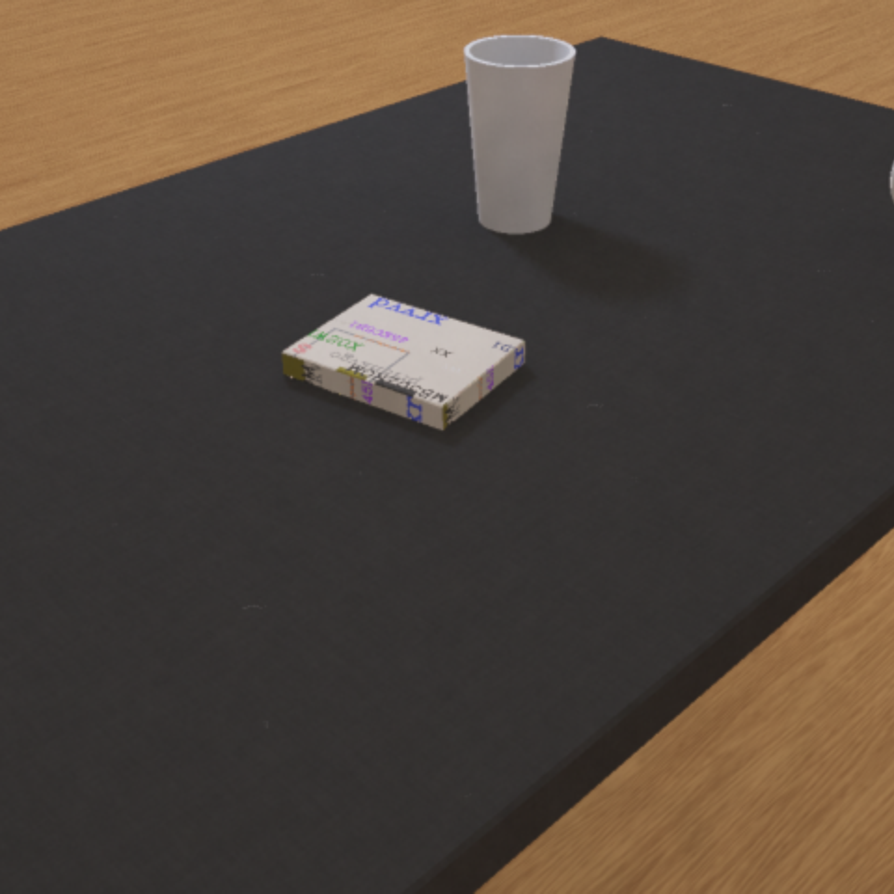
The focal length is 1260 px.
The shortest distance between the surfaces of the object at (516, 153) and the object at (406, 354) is 5 inches.
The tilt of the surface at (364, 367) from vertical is 89 degrees.
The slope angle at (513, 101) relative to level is 85 degrees.
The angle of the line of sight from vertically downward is 56 degrees.
